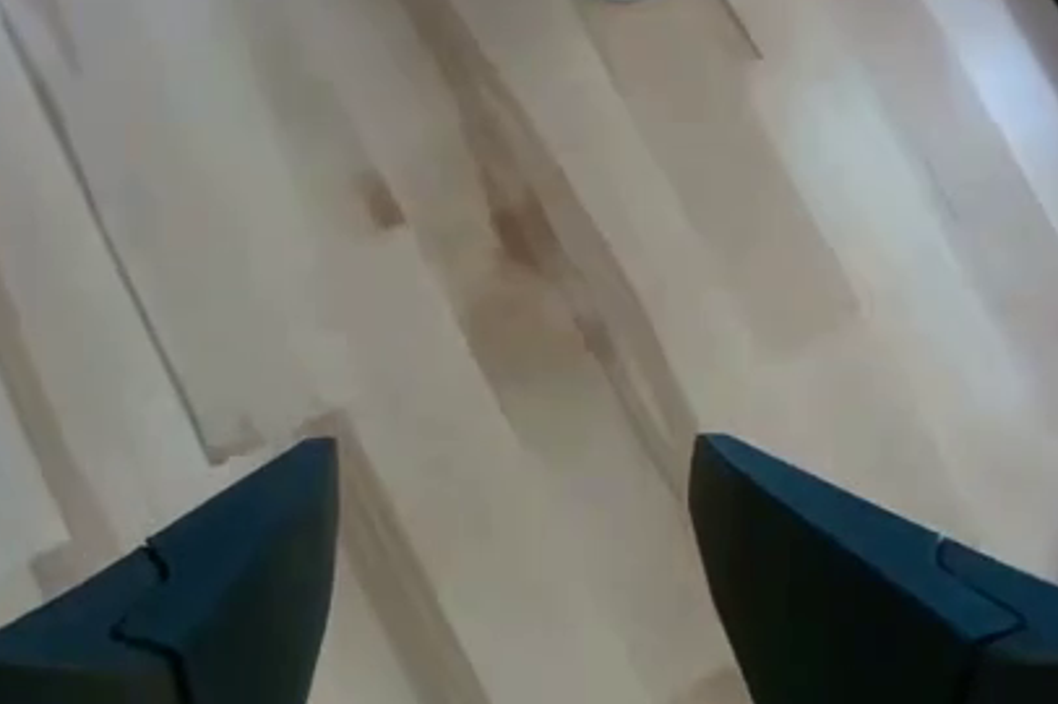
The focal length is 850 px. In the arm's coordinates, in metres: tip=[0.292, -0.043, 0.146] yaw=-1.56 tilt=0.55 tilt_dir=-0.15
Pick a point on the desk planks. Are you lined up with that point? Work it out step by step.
Desk planks: at (147, 183)
Spot straight below the gripper: (438, 489)
Gap right in the image ~ -0.093 m
Gap up in the image ~ 0.093 m
Image right, in the arm's axes = (cos(yaw), sin(yaw)) = (cos(-1.56), sin(-1.56)) = (0.011, -1.000)
Image up, in the arm's axes = (-sin(yaw), cos(yaw)) = (1.000, 0.011)
Move = gap right * image right + gap up * image up = -0.093 * (0.011, -1.000) + 0.093 * (1.000, 0.011) = (0.092, 0.094) m
Target = tip + move = (0.292, -0.043) + (0.092, 0.094) = (0.384, 0.051) m
Length of the move = sqrt(0.092**2 + 0.094**2) = 0.132 m
Lined up (within 0.02 m)? 0.132 >= 0.02, so no
